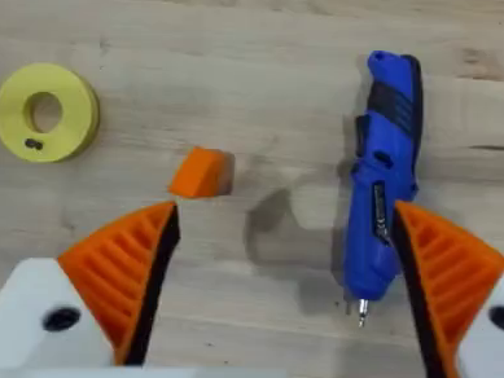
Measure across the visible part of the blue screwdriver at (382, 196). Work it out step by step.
Actual size ≈ 19.7 cm
Edges: (374, 300), (395, 54)
Size in pixels = √((395 − 374)² + (300 − 54)²) = 247 px
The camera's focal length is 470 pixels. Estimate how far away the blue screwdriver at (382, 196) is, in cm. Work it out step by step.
Depth = focal length × actual size ÷ size in pixels = 470 × 19.7 ÷ 247 = 37.5 cm
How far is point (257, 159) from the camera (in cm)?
41.9
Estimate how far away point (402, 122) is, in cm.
37.5
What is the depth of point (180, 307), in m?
0.422
